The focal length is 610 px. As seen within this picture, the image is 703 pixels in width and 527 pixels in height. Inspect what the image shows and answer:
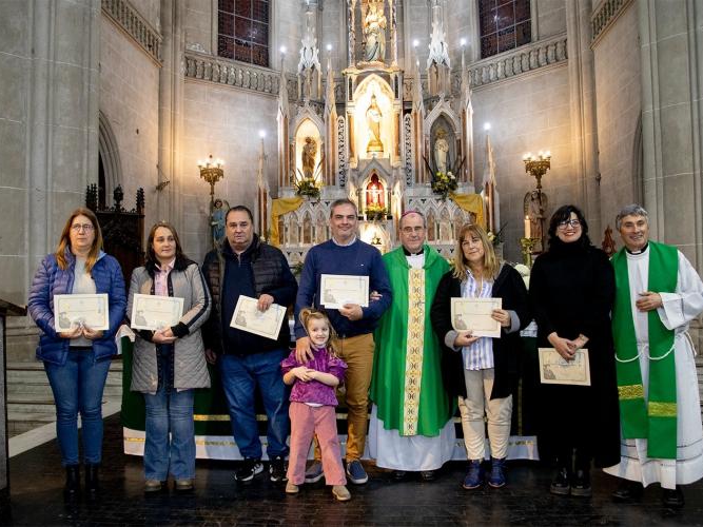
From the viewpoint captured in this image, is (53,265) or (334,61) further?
(334,61)

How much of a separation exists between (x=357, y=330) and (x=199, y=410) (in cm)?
158

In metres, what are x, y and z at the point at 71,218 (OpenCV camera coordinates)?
(-1.79, -0.29, 3.87)

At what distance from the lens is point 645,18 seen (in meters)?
8.52

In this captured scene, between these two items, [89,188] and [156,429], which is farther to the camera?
[89,188]

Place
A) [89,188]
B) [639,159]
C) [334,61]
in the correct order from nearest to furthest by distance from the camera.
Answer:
1. [89,188]
2. [639,159]
3. [334,61]

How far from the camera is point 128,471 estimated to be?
175 inches

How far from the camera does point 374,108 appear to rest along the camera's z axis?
44.1 feet

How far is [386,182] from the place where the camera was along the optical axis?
12776 millimetres

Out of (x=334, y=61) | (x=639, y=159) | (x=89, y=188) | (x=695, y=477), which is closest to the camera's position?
(x=695, y=477)

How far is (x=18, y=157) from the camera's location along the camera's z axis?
308 inches

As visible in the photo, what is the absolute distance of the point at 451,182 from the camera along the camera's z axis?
12469mm

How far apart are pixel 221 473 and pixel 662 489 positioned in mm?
2898

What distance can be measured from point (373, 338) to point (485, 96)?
11807 mm

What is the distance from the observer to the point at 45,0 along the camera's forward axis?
319 inches

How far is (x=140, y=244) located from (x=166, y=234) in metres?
6.31

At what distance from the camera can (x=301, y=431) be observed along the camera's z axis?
12.7ft

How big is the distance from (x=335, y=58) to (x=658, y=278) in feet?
44.0

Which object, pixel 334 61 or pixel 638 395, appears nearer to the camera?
pixel 638 395

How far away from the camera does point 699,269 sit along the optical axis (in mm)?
7985

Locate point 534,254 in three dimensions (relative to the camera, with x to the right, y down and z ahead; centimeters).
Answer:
(348, -17, 1173)

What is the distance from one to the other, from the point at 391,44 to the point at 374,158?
3068 millimetres

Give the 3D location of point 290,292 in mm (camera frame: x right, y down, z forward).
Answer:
(-422, 200, 4218)
